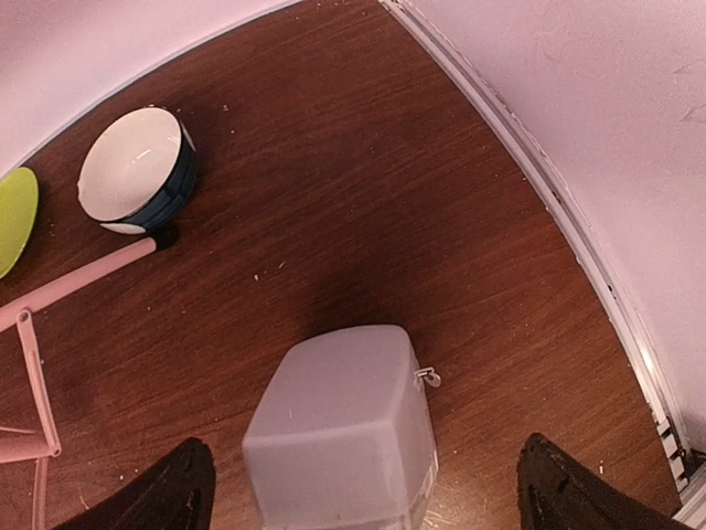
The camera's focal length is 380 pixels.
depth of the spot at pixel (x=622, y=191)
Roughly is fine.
About 27 cm.
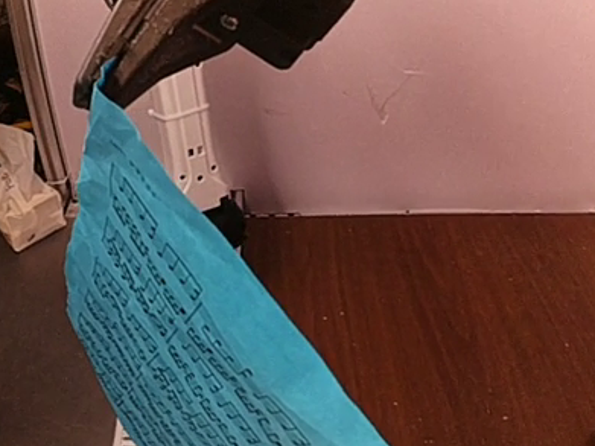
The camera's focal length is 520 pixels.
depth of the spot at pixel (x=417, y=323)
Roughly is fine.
About 62 cm.
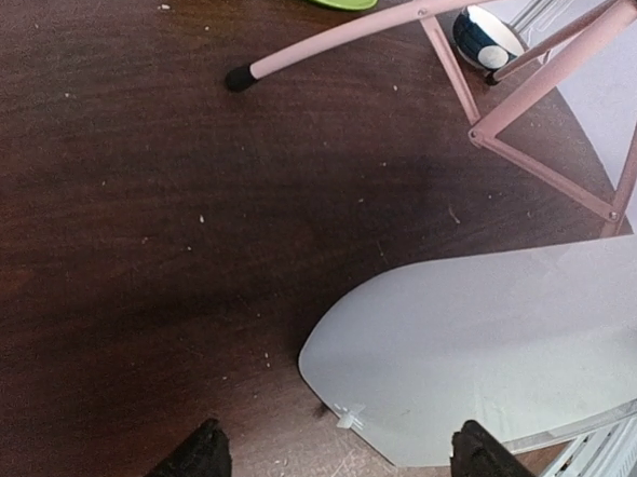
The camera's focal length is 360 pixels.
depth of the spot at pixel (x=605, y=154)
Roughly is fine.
About 58 cm.
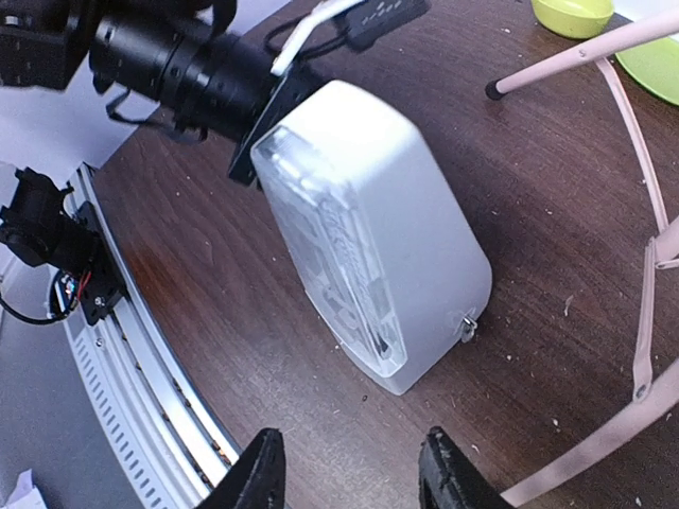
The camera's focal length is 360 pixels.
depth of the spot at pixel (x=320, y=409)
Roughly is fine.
About 26 cm.
